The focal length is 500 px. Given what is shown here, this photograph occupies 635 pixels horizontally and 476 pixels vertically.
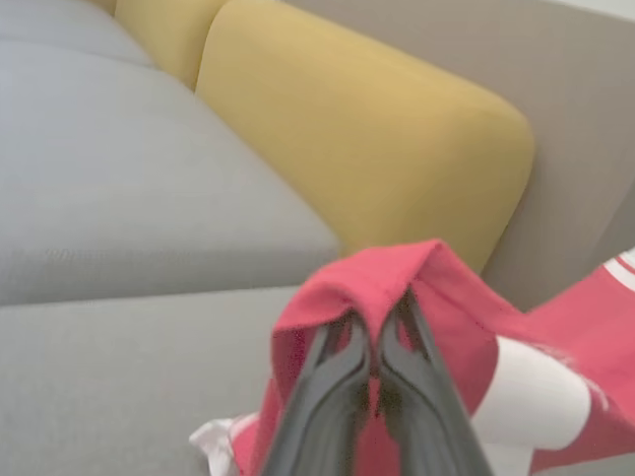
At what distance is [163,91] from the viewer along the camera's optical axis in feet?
4.633

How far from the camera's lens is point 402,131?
91.5 cm

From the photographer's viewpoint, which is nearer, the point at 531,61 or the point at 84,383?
the point at 84,383

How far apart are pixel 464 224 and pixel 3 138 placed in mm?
839

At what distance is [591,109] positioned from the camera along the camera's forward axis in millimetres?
923

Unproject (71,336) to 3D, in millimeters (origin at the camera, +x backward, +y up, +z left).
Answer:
(-478, -91, 225)

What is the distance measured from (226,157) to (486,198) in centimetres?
55.4

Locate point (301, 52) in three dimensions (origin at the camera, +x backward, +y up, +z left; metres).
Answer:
(-1.227, 0.454, 0.038)

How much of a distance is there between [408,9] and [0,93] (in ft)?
3.279

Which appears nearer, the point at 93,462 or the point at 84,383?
the point at 93,462

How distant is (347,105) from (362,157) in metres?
0.134

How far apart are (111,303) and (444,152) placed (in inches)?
22.98

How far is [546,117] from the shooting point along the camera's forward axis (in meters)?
1.003

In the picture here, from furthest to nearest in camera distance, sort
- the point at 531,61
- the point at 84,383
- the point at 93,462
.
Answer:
the point at 531,61
the point at 84,383
the point at 93,462

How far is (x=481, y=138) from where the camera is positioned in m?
0.859

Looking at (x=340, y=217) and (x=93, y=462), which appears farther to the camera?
(x=340, y=217)

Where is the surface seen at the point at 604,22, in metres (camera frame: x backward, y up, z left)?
(-0.907, 0.419, -0.553)

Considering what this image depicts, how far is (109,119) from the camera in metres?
1.062

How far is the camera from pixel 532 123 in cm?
102.7

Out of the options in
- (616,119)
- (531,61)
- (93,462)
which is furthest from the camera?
(531,61)

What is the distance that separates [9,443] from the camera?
36.1 cm

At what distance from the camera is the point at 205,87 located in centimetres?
166.1

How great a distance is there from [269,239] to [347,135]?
0.319 meters
